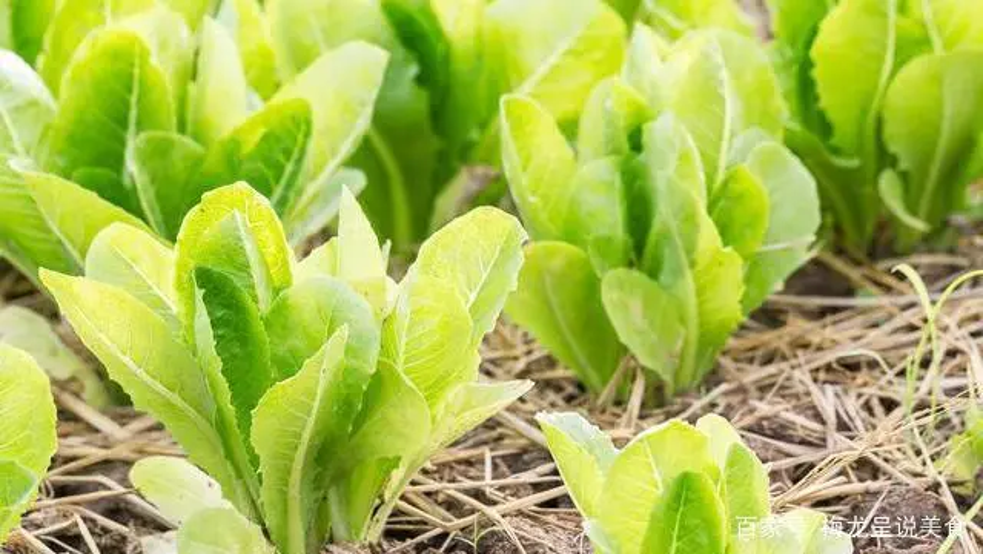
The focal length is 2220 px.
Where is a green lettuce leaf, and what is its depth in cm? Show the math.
Position in the image: (149, 370)
Edges: (51, 272), (248, 505)
Size in pixels = sqrt((248 - 51)**2 + (505 - 272)**2) = 305 px
Real size ~ 13.4 cm
Depth = focal length * real size / size in pixels = 2220 * 13.4 / 305 = 97.5 cm
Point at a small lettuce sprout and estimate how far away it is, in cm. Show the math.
Position in the image: (658, 209)
Edges: (581, 378), (738, 34)
Size in pixels = sqrt((738 - 581)**2 + (378 - 34)**2) = 378 px
Real size ~ 19.4 cm
Depth = focal length * real size / size in pixels = 2220 * 19.4 / 378 = 113.9 cm
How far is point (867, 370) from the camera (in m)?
1.198
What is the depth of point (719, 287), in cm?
112.4
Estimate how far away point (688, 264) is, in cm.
112.4
